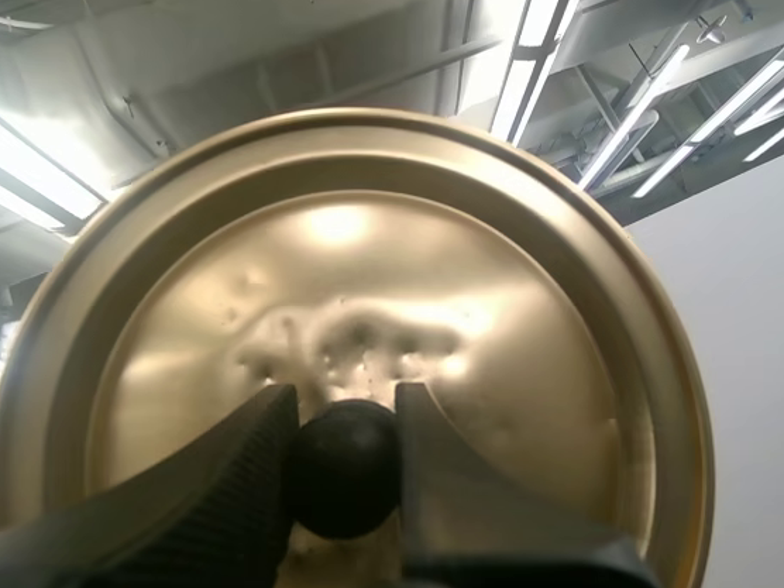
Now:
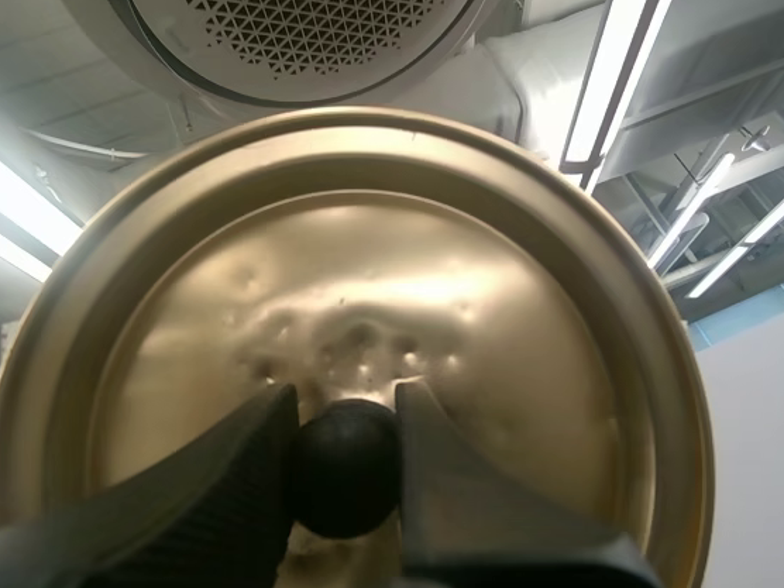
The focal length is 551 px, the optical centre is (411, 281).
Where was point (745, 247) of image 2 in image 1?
[690, 147]
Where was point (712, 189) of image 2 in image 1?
[664, 86]
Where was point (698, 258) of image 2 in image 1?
[645, 158]
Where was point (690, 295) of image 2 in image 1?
[634, 195]
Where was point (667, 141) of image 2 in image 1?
[623, 29]
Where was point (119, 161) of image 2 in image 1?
[18, 32]
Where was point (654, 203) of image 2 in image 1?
[607, 99]
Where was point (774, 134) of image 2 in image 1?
[730, 26]
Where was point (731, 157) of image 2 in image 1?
[685, 49]
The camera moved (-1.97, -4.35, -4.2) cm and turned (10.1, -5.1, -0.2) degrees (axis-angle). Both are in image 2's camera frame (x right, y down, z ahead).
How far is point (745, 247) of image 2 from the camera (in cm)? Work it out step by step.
Same point in image 1: (690, 147)
Lens distortion: small
With the camera's turn undone = (690, 147) rotated by (-10.1, 5.1, 0.2) degrees = (746, 244)
Disparity in y = 244 - 247 = -3 px, too small to triangulate
Depth ~ 500.4 cm
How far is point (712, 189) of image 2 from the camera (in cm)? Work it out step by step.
Same point in image 1: (664, 86)
Lens distortion: small
With the camera's turn undone = (664, 86) rotated by (-10.1, 5.1, 0.2) degrees = (713, 185)
Disparity in y = 185 - 189 = -4 px, too small to triangulate
Depth ~ 368.0 cm
